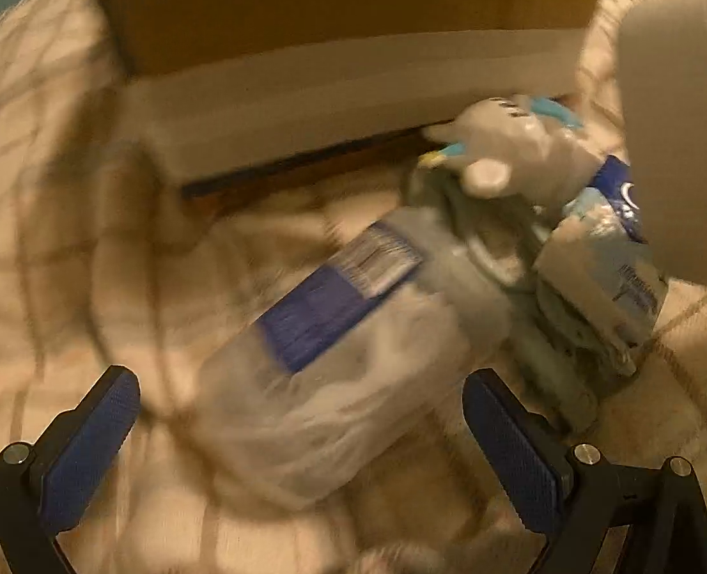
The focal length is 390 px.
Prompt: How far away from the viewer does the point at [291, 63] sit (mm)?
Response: Roughly 112 mm from the viewpoint.

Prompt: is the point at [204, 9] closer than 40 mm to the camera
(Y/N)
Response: N

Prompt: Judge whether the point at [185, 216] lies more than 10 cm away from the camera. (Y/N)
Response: Y

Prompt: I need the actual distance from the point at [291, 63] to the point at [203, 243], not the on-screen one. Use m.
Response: It comes to 0.093 m.

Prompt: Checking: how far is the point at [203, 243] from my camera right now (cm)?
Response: 16.9 cm.

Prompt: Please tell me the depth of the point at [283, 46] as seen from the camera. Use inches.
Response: 4.2 in from the camera.

